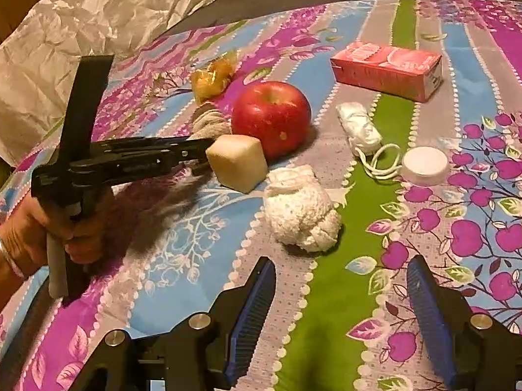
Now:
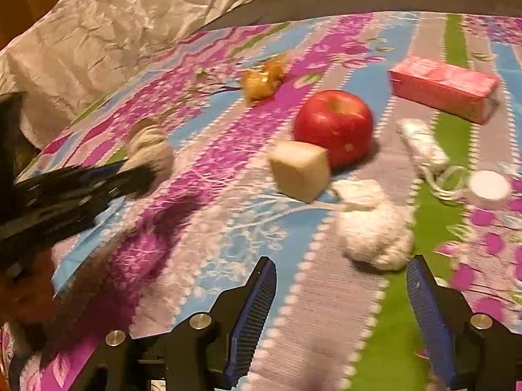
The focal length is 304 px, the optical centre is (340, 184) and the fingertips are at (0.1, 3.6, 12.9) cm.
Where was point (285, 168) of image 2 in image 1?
[220, 161]
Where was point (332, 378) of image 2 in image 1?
[267, 362]
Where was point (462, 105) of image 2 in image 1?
[402, 85]
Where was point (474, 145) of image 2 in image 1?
[415, 123]
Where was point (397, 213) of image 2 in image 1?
[323, 195]
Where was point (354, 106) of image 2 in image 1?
[288, 95]
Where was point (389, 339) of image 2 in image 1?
[321, 320]
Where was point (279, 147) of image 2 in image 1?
[216, 141]
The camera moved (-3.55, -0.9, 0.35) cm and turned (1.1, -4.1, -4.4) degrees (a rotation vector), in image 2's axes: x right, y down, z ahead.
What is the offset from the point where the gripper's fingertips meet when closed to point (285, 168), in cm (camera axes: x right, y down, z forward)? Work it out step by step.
Same point in image 1: (220, 161)
Lens distortion: too large to triangulate
Depth ≈ 24.0 cm
Right of the camera = (x - centre x) × depth / focal length = (285 - 340) × 24.0 / 304 = -4.3 cm
Down from the camera = (y - centre y) × depth / focal length = (168 - 184) × 24.0 / 304 = -1.3 cm
Offset = (right, down, depth) - fingertips = (-4.3, -1.3, 24.0) - (0.1, 3.6, 12.9) = (-4.4, -4.9, 11.1) cm
Is that point where the fingertips would close? no
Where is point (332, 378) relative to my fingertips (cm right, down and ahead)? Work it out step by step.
Same point in image 1: (267, 362)
Lens distortion: too large to triangulate
Depth ≈ 15.0 cm
Right of the camera ≈ -0.4 cm
Down from the camera ≈ 11.3 cm
Offset = (right, down, depth) - fingertips = (-0.4, 11.3, 15.0) - (0.1, 3.6, 12.9) = (-0.5, 7.7, 2.1) cm
Is that point where the fingertips would close? no
